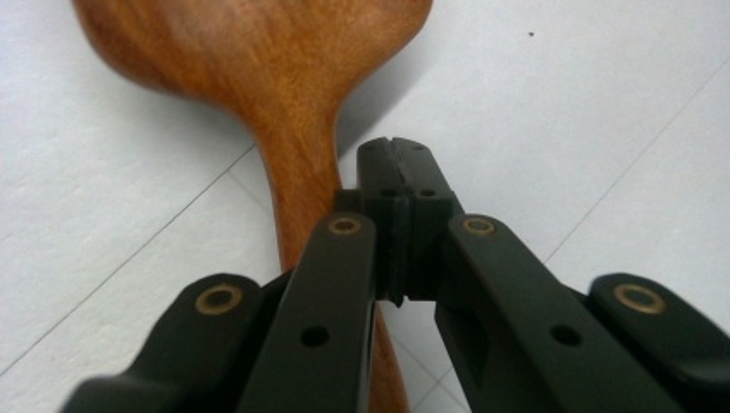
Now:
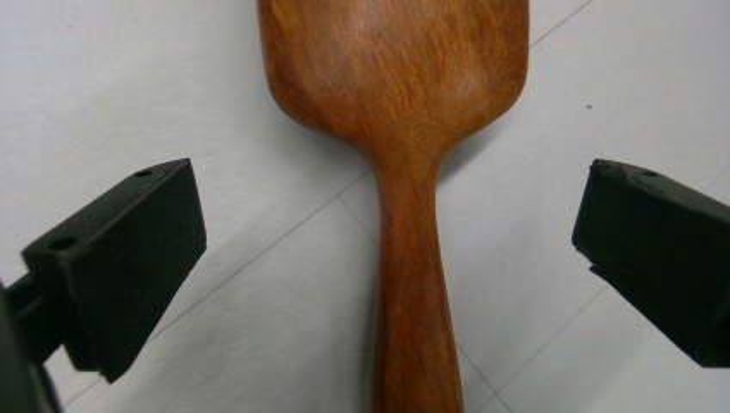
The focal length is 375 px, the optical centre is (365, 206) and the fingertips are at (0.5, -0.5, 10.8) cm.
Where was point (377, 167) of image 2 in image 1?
[252, 131]
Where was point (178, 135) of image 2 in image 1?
[10, 111]
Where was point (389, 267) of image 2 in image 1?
[289, 253]
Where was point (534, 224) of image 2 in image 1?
[474, 182]
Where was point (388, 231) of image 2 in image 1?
[280, 209]
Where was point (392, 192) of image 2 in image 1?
[275, 160]
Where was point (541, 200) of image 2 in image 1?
[479, 152]
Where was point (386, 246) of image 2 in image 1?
[281, 228]
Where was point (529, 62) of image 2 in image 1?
out of view
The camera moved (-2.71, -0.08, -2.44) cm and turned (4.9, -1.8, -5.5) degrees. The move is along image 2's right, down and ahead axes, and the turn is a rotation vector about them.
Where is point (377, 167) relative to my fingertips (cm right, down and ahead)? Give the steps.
In image 1: (252, 131)
Lens distortion: small
With the camera's turn undone = (252, 131) rotated by (-4.9, 1.8, 5.5) degrees = (272, 155)
Disparity in x = 272 - 377 = -105 px
Pixels from centre = 272 - 365 = -93 px
Depth = (focal length × move right - pixels from centre × move ahead) / disparity = (375 × (-2.71) - (-93) × (-2.44)) / (-105) = (-1016.25 - 226.92) / (-105) = -1243.17 / (-105) = 11.8 cm
Right of the camera = (x - centre x) × depth / focal length = (377 - 365) × 11.8 / 375 = 0.4 cm
Down from the camera = (y - centre y) × depth / focal length = (167 - 206) × 11.8 / 375 = -1.2 cm
Offset = (right, down, depth) - fingertips = (0.4, -1.2, 11.8) - (0.5, -0.5, 10.8) = (-0.1, -0.7, 1.0) cm
Between the fingers? maybe
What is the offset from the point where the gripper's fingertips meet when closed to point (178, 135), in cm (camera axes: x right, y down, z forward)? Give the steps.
In image 1: (10, 111)
Lens distortion: small
With the camera's turn undone = (10, 111) rotated by (-4.9, 1.8, 5.5) degrees = (47, 115)
Disparity in x = 47 - 178 = -131 px
Pixels from centre = 47 - 365 = -318 px
Depth = (focal length × move right - pixels from centre × move ahead) / disparity = (375 × (-2.71) - (-318) × (-2.44)) / (-131) = (-1016.25 - 775.92) / (-131) = -1792.17 / (-131) = 13.7 cm
Right of the camera = (x - centre x) × depth / focal length = (178 - 365) × 13.7 / 375 = -6.8 cm
Down from the camera = (y - centre y) × depth / focal length = (135 - 206) × 13.7 / 375 = -2.6 cm
Offset = (right, down, depth) - fingertips = (-6.8, -2.6, 13.7) - (0.5, -0.5, 10.8) = (-7.3, -2.1, 2.9) cm
Between the fingers? no
